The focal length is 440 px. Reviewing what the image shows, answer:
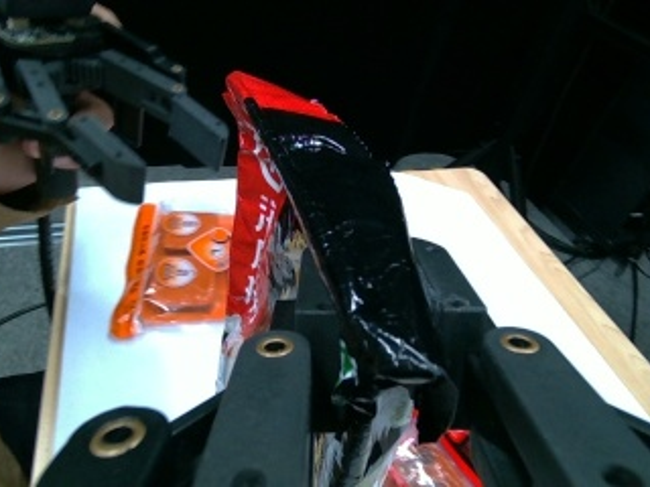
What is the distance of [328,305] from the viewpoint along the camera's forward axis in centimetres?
7.8

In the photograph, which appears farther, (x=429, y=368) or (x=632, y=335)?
(x=632, y=335)

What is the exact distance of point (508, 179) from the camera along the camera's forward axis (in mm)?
1568

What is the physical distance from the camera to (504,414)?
0.062 metres

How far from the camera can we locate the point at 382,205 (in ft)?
0.309

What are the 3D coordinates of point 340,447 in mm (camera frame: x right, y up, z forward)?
(3, -37, 81)

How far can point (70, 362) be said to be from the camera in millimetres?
369

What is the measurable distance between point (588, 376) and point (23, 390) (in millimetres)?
571

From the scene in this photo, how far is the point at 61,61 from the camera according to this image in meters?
0.232

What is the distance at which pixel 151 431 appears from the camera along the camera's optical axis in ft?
0.184

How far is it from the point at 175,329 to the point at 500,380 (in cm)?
38.1

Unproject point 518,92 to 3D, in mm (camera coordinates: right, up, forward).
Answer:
(637, 497, 1428)

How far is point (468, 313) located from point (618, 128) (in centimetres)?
164.3

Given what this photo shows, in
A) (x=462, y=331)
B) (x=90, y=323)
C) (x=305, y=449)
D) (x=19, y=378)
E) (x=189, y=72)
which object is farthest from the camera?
(x=189, y=72)

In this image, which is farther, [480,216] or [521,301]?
[480,216]

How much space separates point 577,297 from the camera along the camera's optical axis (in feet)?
1.726

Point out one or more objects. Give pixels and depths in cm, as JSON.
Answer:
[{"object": "packet", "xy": [332, 203], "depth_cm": 9.3}]

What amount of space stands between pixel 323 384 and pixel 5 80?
0.791 ft
